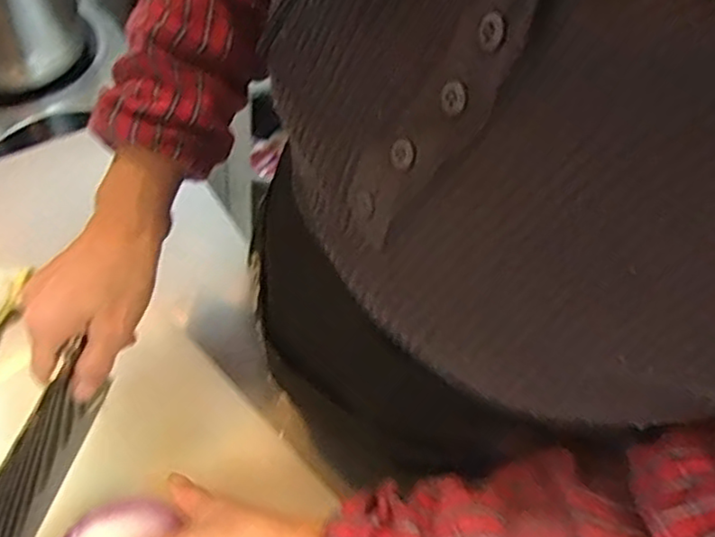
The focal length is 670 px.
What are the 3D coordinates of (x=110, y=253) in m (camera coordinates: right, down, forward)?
(-0.156, -0.009, 0.406)

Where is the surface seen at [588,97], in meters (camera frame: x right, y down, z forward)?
(0.061, -0.046, 0.187)

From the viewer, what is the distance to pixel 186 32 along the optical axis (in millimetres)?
391

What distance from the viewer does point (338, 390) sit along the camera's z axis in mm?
407

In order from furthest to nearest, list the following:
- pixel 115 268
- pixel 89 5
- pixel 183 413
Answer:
pixel 89 5, pixel 183 413, pixel 115 268

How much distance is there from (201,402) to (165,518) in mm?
110

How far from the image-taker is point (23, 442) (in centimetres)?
39.0

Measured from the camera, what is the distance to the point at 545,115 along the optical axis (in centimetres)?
19.7

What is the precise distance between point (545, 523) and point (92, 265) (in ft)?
0.967

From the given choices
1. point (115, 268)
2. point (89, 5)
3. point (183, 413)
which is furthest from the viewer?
point (89, 5)

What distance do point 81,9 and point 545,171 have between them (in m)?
1.189

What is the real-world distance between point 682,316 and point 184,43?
31.3 cm

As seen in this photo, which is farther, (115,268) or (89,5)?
(89,5)

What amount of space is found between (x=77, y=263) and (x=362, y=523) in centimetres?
23.4

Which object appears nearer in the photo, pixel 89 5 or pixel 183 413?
pixel 183 413

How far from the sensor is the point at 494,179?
22.0cm

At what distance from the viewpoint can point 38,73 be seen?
1.115m

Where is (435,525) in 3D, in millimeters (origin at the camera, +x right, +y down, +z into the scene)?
(36, 125, 326)

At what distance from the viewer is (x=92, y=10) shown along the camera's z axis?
3.944 ft

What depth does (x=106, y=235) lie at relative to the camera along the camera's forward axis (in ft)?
1.346

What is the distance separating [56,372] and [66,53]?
0.935m

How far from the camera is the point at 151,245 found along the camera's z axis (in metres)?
0.414
